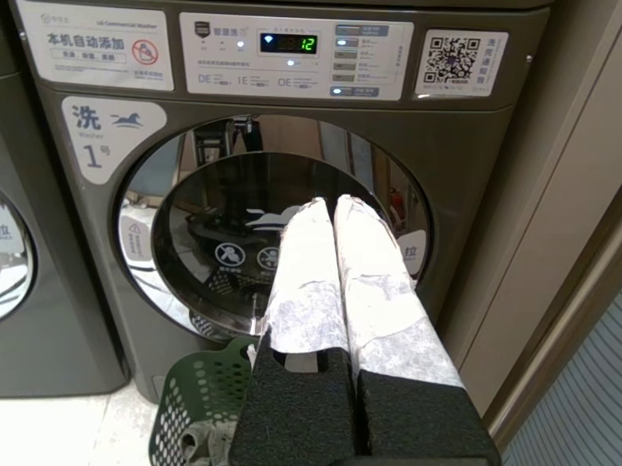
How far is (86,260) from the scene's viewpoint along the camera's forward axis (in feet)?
3.166

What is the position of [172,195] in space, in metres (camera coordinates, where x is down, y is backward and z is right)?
(-0.059, -0.785, -0.216)

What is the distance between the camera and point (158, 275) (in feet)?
2.951

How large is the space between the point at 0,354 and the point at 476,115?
3.538 ft

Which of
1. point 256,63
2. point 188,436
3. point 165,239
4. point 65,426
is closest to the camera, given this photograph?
point 256,63

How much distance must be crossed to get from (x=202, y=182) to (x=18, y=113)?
286mm

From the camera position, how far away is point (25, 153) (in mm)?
769

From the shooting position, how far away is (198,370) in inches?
41.10

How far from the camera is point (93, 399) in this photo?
124.1 cm

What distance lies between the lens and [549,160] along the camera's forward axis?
2.370 feet

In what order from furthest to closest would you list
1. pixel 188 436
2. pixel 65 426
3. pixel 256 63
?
pixel 65 426 > pixel 188 436 > pixel 256 63

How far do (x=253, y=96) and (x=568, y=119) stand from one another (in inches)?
16.32

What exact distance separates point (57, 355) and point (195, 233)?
536mm

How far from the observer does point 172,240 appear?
0.851 meters

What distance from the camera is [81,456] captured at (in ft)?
3.742

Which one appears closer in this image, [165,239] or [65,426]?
[165,239]

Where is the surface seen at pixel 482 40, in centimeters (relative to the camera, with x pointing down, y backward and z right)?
(-23.2, -62.1, 20.6)

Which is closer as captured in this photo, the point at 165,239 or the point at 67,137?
the point at 67,137

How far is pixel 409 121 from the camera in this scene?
0.697 meters

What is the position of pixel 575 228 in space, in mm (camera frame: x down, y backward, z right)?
(-7, -805, 410)

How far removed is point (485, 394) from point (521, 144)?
2.064 ft

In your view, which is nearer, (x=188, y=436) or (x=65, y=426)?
(x=188, y=436)

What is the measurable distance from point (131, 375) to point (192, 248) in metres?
0.592
